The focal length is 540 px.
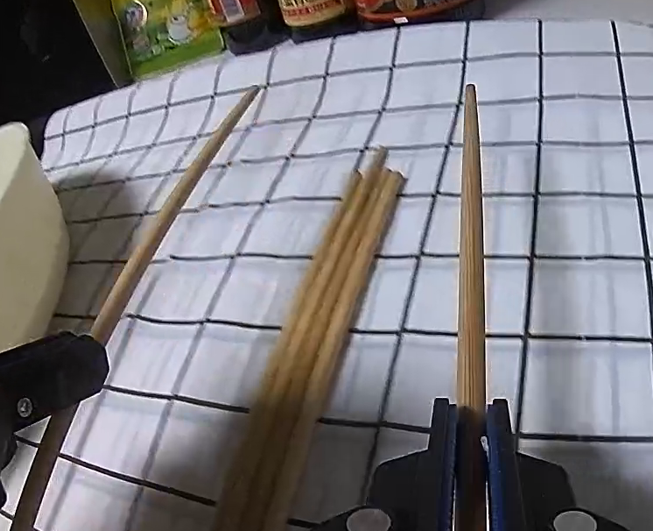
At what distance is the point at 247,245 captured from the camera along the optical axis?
0.885 ft

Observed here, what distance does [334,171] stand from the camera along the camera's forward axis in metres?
0.29

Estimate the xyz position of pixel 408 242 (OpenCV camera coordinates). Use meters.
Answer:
(0.035, -0.010, 0.233)

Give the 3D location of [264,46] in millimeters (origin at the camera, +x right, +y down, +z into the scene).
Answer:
(-64, -195, 460)

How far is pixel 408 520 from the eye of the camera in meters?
0.08

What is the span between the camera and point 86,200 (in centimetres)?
38.1

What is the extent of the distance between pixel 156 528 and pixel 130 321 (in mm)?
113

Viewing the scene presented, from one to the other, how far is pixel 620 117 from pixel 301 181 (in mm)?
173

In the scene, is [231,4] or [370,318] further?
[231,4]

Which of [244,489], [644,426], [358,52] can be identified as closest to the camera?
[644,426]

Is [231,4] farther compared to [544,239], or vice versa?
[231,4]

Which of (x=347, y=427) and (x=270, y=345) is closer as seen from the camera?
(x=347, y=427)

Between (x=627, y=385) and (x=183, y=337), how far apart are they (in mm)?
188

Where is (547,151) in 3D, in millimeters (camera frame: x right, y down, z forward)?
(106, -58, 244)

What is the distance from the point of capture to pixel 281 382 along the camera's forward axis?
202 mm

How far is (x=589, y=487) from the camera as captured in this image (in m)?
0.14

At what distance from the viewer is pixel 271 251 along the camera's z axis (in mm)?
260

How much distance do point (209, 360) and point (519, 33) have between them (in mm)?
260

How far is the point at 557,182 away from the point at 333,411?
0.466ft

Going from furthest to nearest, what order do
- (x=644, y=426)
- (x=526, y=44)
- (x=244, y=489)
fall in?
(x=526, y=44) → (x=244, y=489) → (x=644, y=426)

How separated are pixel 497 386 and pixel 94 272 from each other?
0.809 feet

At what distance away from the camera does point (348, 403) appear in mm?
189

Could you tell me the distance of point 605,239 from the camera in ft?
0.65
